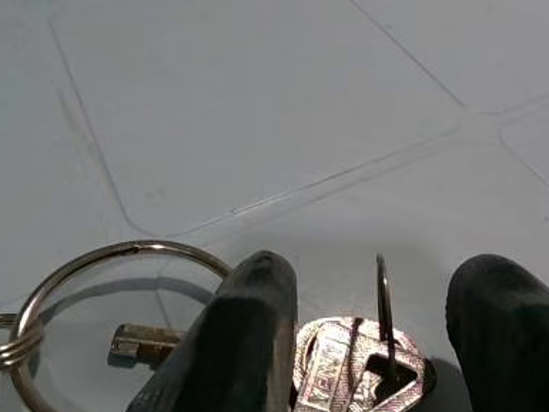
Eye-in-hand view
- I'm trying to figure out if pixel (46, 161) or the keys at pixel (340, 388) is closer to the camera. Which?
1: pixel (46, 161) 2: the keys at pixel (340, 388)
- 2: the keys at pixel (340, 388)
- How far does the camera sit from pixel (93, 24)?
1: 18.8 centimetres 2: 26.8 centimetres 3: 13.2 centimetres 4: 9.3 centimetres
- 1: 18.8 centimetres
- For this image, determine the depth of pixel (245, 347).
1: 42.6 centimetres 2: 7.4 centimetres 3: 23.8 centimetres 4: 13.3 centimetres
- 2: 7.4 centimetres
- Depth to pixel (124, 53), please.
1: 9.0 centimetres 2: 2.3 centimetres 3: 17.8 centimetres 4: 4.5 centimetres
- 3: 17.8 centimetres
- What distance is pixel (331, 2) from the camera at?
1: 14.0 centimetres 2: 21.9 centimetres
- 2: 21.9 centimetres
